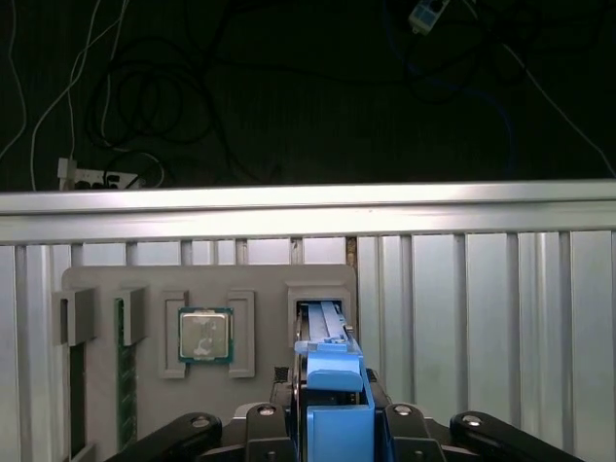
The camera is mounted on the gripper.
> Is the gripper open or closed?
It looks closed
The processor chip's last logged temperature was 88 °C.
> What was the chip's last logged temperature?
The processor chip's last logged temperature was 88 °C.
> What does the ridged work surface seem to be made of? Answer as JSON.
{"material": "metal"}
> How far do you reckon the spot at pixel (332, 373) is from the grey parts tray at pixel (260, 280) (cm)? No need to be exact.
15 cm.
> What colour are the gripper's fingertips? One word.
Blue
